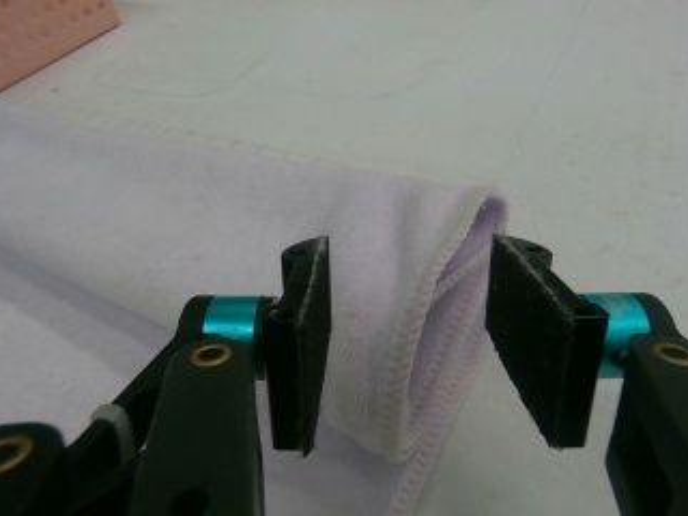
Depth estimate for the spot at (136, 74), please.
a. 0.083m
b. 0.138m
c. 0.228m
d. 0.378m
Answer:
d
Distance between the spot at (190, 44) and the spot at (136, 74) please
a. 0.077m
b. 0.038m
c. 0.054m
d. 0.026m
Answer:
c
Which of these is closer to the viewer: the spot at (547, 319) or the spot at (400, 377)?
a. the spot at (547, 319)
b. the spot at (400, 377)
Answer:
a
